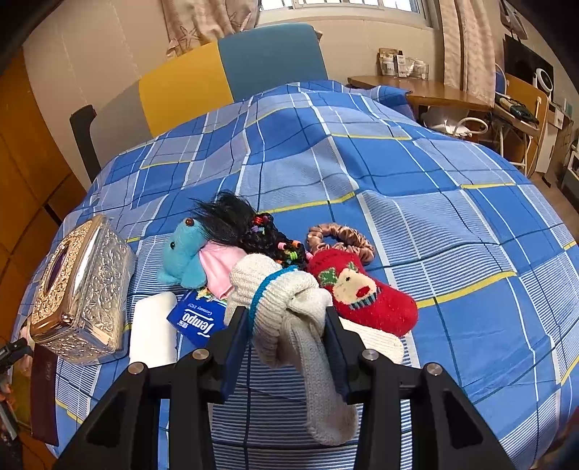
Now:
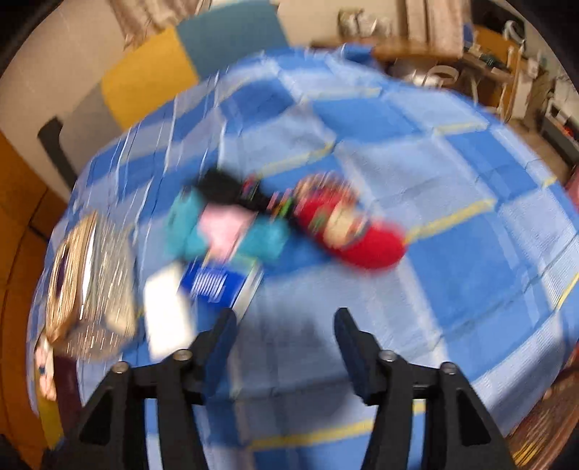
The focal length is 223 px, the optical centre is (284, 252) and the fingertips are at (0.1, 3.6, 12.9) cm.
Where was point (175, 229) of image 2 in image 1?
[174, 256]
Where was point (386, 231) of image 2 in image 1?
[398, 295]
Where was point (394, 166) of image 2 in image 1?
[416, 222]
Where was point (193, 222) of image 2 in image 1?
[193, 254]
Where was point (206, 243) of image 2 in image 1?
[202, 278]
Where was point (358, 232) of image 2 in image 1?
[368, 293]
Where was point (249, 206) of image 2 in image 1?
[254, 248]
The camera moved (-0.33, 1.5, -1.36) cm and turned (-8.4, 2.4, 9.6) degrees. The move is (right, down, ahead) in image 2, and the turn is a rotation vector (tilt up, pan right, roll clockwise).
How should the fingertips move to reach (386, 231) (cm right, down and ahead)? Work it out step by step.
Same point in image 1: (398, 295)
Lens distortion: too large to triangulate
Estimated depth ≈ 17.3 cm
Right of the camera ≈ 8.6 cm
Down from the camera ≈ -1.8 cm
From the fingertips = (right, down, depth) - fingertips = (8.6, -1.8, 17.3) - (0.1, 3.6, 12.9) = (8.5, -5.4, 4.4) cm
Between the fingers? no
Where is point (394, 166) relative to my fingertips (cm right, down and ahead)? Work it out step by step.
Same point in image 1: (416, 222)
Lens distortion: too large to triangulate
Estimated depth ≈ 23.0 cm
Right of the camera ≈ 13.3 cm
Down from the camera ≈ -10.4 cm
From the fingertips = (right, down, depth) - fingertips = (13.3, -10.4, 23.0) - (0.1, 3.6, 12.9) = (13.2, -14.0, 10.1) cm
Between the fingers? no
